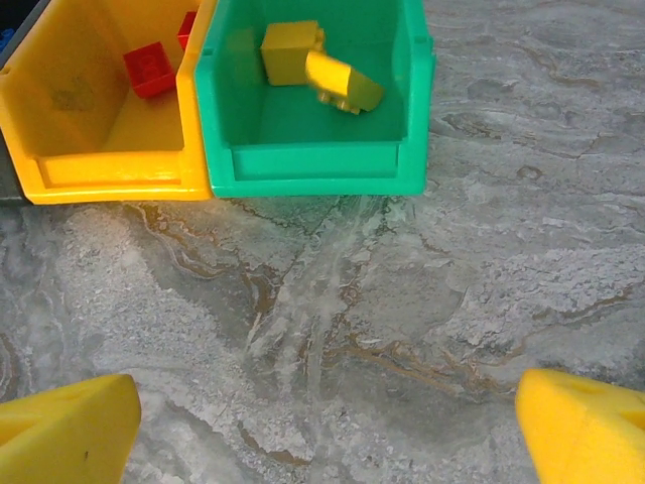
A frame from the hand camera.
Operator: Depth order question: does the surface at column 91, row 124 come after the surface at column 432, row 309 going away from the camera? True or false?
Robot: true
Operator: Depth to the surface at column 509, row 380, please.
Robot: approx. 18.7 cm
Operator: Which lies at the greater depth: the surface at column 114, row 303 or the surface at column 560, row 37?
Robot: the surface at column 560, row 37
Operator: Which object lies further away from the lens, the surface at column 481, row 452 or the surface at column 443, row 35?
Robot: the surface at column 443, row 35
